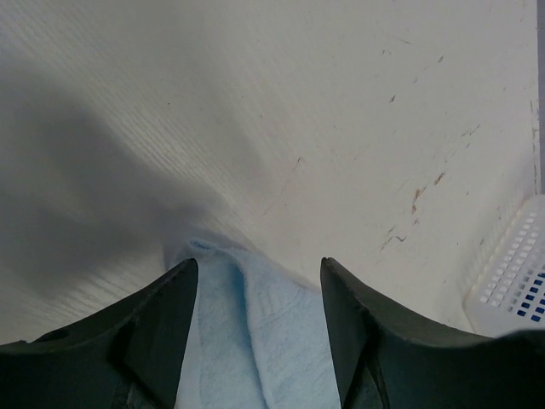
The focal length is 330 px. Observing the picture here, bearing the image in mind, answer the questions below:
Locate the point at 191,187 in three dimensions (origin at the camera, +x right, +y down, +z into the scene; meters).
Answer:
(-0.042, -0.009, 0.161)

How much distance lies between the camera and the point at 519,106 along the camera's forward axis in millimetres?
362

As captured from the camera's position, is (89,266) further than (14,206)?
Yes

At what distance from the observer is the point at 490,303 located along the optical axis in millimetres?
393

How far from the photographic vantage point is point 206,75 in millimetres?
150

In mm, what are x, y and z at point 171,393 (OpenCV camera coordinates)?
(-35, 60, 107)

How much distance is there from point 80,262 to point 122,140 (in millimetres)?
55

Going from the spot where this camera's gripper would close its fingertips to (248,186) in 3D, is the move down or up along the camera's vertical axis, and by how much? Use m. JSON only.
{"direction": "up", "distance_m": 0.036}

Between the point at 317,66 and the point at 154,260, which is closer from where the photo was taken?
the point at 154,260

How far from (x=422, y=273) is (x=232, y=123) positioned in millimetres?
259

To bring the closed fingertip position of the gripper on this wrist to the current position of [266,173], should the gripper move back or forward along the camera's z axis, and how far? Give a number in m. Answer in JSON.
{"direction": "forward", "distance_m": 0.037}

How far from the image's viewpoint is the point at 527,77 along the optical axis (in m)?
0.35

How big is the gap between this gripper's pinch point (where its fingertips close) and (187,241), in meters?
0.04

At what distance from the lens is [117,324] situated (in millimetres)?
77

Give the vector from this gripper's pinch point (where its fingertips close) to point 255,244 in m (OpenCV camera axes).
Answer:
(-0.005, -0.002, 0.046)

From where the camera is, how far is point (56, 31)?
11.5cm

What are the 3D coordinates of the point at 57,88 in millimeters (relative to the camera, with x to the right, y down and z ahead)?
(-80, -43, 120)

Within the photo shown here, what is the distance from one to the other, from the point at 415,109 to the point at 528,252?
0.28m

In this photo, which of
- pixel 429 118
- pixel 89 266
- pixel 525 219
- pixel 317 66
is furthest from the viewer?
pixel 525 219

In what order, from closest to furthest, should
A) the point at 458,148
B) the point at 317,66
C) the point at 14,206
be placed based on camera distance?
the point at 14,206 → the point at 317,66 → the point at 458,148

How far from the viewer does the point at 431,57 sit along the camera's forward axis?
245 mm

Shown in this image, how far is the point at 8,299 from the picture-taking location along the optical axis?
0.13 meters

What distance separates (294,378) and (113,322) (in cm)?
20.7

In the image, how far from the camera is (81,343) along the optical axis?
61 mm

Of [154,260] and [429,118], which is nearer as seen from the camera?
[154,260]

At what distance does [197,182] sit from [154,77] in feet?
0.17

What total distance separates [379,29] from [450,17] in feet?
0.27
